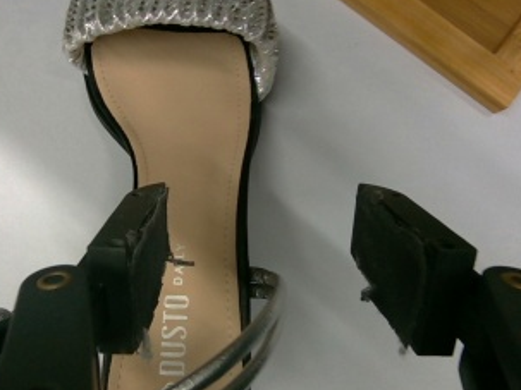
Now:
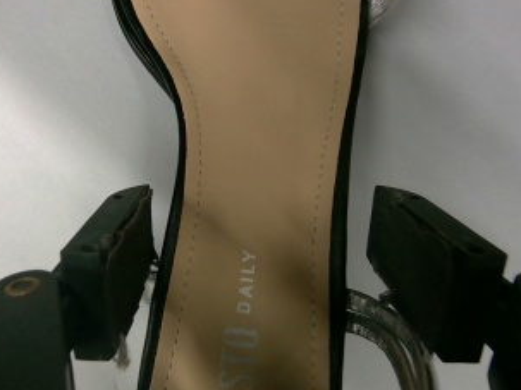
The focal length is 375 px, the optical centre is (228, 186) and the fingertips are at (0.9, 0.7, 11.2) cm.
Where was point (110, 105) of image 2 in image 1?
[86, 163]
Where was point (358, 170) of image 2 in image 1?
[267, 197]
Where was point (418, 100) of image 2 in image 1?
[304, 147]
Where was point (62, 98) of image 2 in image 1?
[51, 161]
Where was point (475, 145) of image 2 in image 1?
[349, 175]
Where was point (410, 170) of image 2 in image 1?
[305, 196]
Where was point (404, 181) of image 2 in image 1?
[302, 203]
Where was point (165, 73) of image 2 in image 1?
[122, 133]
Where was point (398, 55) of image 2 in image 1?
[286, 119]
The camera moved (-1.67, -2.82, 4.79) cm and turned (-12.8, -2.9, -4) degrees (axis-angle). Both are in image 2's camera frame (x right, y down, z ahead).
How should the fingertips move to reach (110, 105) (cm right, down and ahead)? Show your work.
Match in image 1: (86, 163)
Lens distortion: small
Without the rotation = (86, 163) rotated by (12.8, 2.9, 4) degrees = (107, 68)
Parallax in y = 68 - 105 = -37 px
Pixels from centre = 68 - 186 = -118 px
Depth = (focal length * move down - pixels from centre * move ahead) / parallax = (375 * (-2.82) - (-118) * 4.79) / (-37) = (-1057.5 - (-565.22)) / (-37) = -492.28 / (-37) = 13.3 cm
Right of the camera = (x - centre x) * depth / focal length = (110 - 228) * 13.3 / 375 = -4.2 cm
Down from the camera = (y - centre y) * depth / focal length = (105 - 186) * 13.3 / 375 = -2.9 cm
From the fingertips = (right, down, depth) - fingertips = (-4.2, -2.9, 13.3) - (0.9, 0.7, 11.2) = (-5.1, -3.6, 2.1) cm
Would closing now pinch that exact spot? no
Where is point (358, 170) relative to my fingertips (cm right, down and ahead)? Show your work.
Match in image 1: (267, 197)
Lens distortion: small
Without the rotation = (267, 197) rotated by (12.8, 2.9, 4) degrees = (289, 116)
Parallax in x = 289 - 358 = -69 px
Pixels from centre = 289 - 228 = 61 px
Depth = (focal length * move right - pixels from centre * move ahead) / parallax = (375 * (-1.67) - 61 * 4.79) / (-69) = (-626.25 - 292.19) / (-69) = -918.44 / (-69) = 13.3 cm
Right of the camera = (x - centre x) * depth / focal length = (358 - 228) * 13.3 / 375 = 4.6 cm
Down from the camera = (y - centre y) * depth / focal length = (170 - 186) * 13.3 / 375 = -0.6 cm
From the fingertips = (right, down, depth) - fingertips = (4.6, -0.6, 13.3) - (0.9, 0.7, 11.2) = (3.7, -1.3, 2.1) cm
Would closing now pinch that exact spot? no
